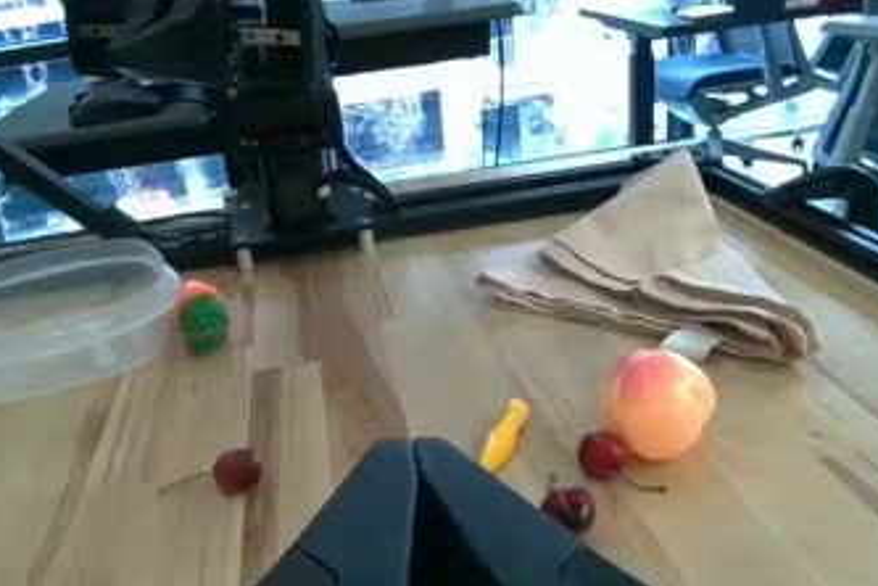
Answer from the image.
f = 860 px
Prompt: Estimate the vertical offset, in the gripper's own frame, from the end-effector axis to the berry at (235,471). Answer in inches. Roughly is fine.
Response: It's 6 in down in the gripper's frame.

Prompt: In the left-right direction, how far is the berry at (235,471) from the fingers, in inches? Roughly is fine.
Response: 2 in left, approximately.

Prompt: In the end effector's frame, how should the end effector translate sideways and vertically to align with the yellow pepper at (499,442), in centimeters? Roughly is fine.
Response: Move 7 cm right and 14 cm down.

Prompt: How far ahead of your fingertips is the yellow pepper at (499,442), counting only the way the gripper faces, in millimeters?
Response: The yellow pepper at (499,442): 277 mm.

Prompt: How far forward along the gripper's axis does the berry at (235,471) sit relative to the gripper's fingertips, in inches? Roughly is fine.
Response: Approx. 11 in.

